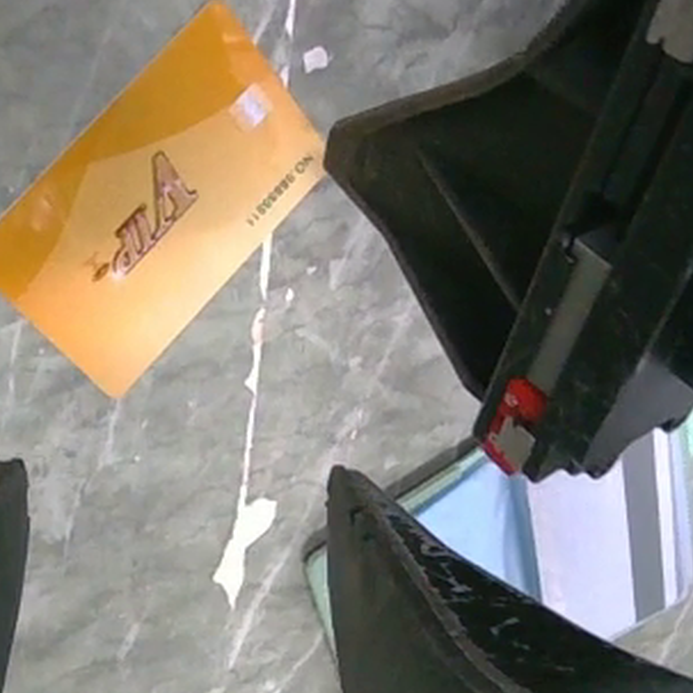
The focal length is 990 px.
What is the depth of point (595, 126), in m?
0.142
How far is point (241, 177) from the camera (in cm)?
24.7
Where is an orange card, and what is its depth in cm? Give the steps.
Position in the image: (154, 206)
Edge pixels: (40, 328), (277, 80)
Apparent size = √((277 - 40)² + (328 - 80)²) = 343 px
Real size ≈ 8.4 cm
Distance from the camera = focal length · real size / apparent size = 990 · 8.4 / 343 = 24.2 cm
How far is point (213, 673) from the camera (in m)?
0.289
